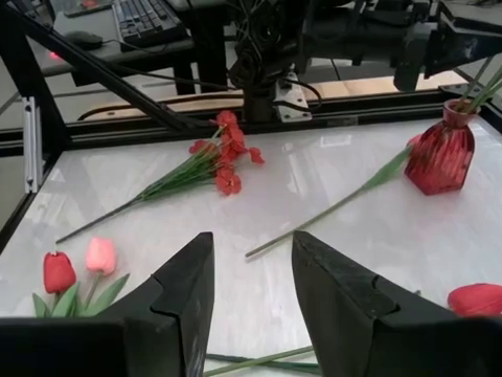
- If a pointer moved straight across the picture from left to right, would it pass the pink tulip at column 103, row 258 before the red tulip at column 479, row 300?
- Yes
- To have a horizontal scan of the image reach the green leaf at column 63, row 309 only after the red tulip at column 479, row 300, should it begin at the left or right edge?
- Right
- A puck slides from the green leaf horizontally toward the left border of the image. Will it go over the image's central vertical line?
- No
